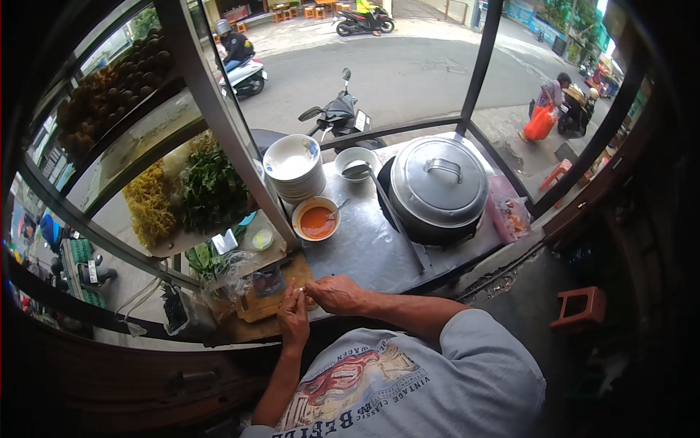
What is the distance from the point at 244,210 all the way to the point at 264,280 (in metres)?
0.297

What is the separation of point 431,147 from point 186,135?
2.296ft

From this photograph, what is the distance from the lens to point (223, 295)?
1.981 ft

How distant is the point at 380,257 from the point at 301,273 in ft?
0.803

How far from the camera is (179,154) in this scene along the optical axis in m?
0.416

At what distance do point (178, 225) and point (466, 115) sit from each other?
108.2cm

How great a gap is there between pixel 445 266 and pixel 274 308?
545 mm

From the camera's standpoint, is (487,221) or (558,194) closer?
(558,194)

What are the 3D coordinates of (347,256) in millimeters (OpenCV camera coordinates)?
(-1, 136, 696)

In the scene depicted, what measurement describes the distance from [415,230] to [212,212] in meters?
0.586

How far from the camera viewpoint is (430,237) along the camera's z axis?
0.699 m

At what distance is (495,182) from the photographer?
2.345ft

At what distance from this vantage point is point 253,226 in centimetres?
70.8

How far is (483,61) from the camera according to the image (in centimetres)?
58.1

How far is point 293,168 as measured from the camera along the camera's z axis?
64.0cm

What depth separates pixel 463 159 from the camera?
681mm

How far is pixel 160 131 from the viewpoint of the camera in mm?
257

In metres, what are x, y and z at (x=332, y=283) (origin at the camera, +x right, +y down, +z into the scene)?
(-0.033, 0.150, 0.467)

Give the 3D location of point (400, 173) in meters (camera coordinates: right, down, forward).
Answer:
(0.171, -0.130, 0.707)
